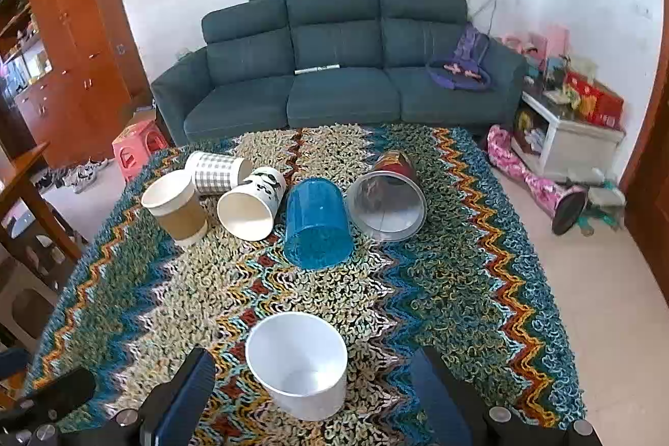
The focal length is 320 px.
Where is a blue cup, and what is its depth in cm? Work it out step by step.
Position in the image: (316, 237)
Opposite edges: (286, 230), (346, 216)
Size in the image = √((346 − 286)² + (230 − 216)²) = 62 px
Real size ≈ 6.4 cm
Depth = focal length × real size ÷ size in the image = 320 × 6.4 ÷ 62 = 33.0 cm
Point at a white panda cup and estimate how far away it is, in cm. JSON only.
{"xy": [246, 209], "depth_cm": 37.0}
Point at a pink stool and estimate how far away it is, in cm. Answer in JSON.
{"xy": [135, 145], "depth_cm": 164.7}
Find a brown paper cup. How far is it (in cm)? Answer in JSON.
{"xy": [172, 200], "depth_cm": 33.9}
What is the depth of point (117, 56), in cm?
157.6
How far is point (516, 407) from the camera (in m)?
0.22
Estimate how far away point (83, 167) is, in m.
2.12
